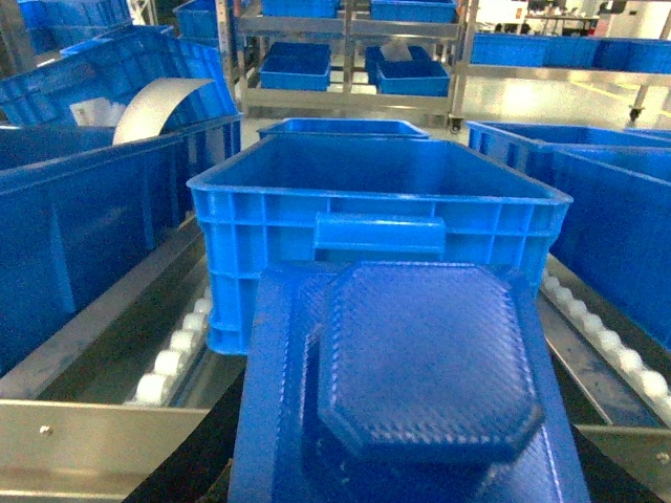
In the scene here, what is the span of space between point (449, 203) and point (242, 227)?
167 mm

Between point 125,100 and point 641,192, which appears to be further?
point 125,100

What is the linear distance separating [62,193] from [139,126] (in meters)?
0.28

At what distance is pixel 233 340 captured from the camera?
1.290 ft

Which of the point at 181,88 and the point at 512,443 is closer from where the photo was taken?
the point at 512,443

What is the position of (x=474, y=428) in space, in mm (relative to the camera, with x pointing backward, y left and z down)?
(-66, -20, 26)

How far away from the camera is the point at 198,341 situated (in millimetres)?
442

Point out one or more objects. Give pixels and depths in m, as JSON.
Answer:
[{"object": "curved white sheet", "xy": [156, 105], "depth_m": 0.656}]

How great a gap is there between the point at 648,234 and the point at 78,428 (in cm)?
58.0

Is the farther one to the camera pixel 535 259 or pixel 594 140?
pixel 594 140

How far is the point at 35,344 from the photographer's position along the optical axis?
1.282 feet

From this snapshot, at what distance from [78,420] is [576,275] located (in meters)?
0.68

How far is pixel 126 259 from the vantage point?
0.55m

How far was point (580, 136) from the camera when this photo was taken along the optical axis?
113.2 cm

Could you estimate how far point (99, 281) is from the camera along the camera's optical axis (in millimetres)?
487

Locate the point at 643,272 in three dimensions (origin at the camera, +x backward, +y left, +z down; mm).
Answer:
(-478, -338, 12)

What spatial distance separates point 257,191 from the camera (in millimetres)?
328

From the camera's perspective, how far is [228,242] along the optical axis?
354 millimetres
